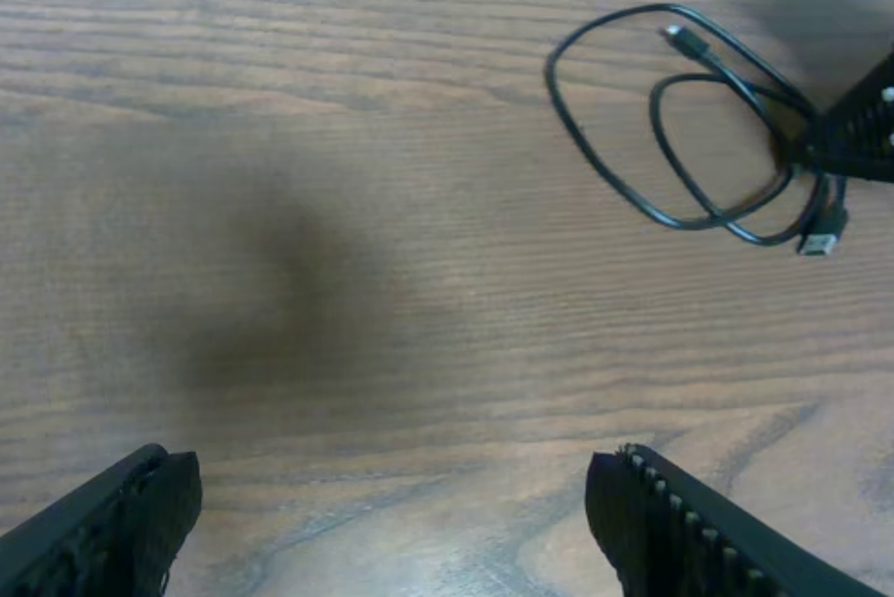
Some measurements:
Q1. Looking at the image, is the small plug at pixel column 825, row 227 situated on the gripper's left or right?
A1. right

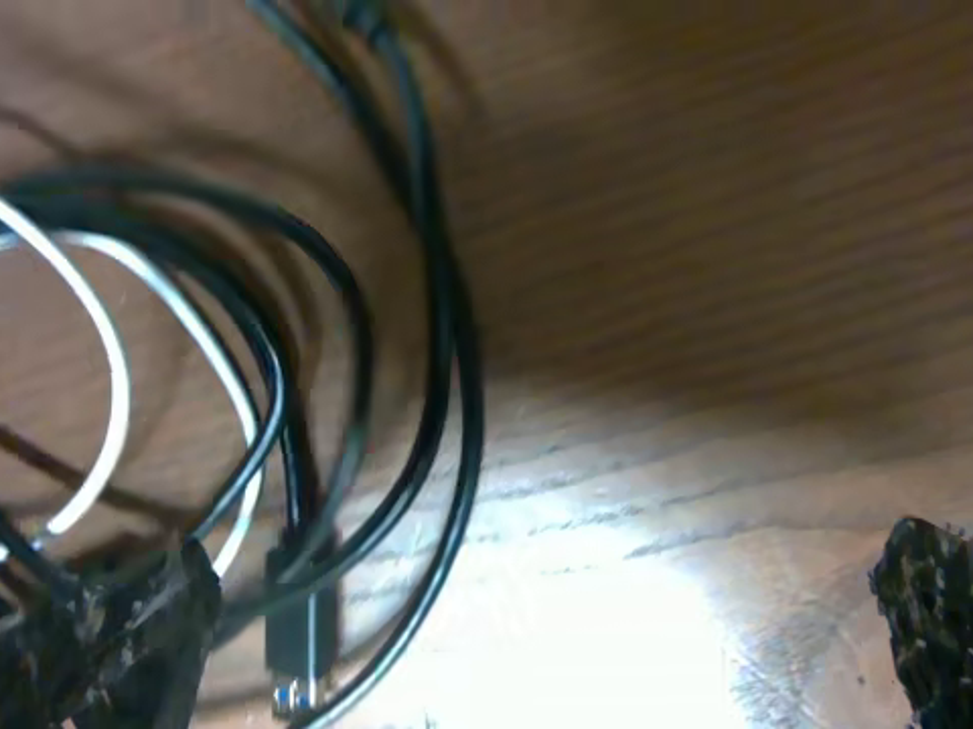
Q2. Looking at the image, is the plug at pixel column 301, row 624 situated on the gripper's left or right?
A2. left

